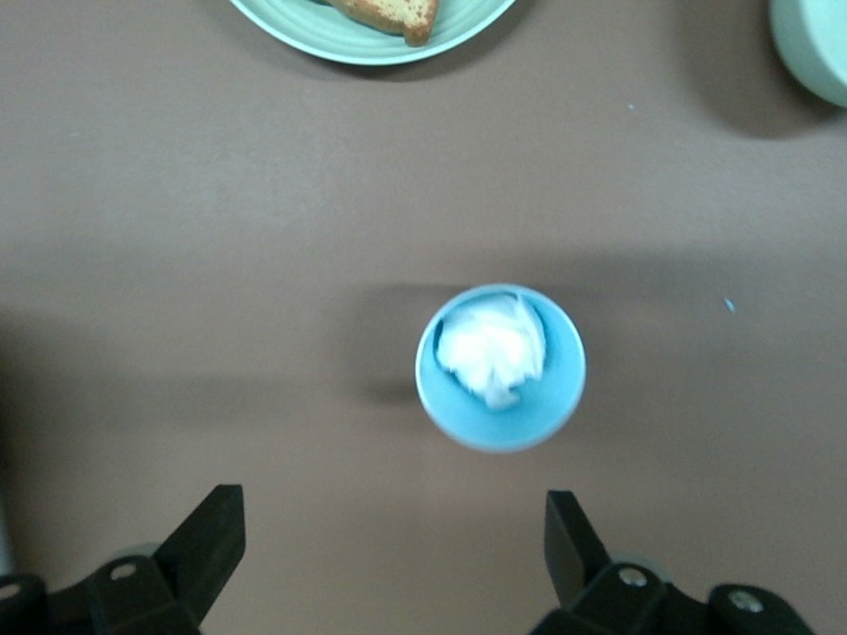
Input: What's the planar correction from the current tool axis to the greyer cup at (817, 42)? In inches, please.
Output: right by 7.4 inches, up by 7.2 inches
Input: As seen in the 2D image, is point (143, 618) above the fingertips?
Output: no
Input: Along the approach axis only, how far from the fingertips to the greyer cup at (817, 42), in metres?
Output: approximately 0.086 metres
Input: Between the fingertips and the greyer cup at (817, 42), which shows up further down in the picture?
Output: the fingertips
